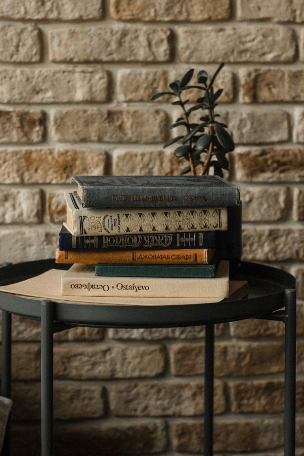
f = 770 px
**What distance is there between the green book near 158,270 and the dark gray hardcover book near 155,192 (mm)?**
104mm.

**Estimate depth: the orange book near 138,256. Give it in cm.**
102.7cm.

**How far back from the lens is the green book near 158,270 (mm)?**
1020mm.

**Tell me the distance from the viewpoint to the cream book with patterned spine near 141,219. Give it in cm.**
102.0cm.

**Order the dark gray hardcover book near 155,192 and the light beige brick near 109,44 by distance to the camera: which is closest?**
The dark gray hardcover book.

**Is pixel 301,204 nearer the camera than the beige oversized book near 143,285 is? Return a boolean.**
False

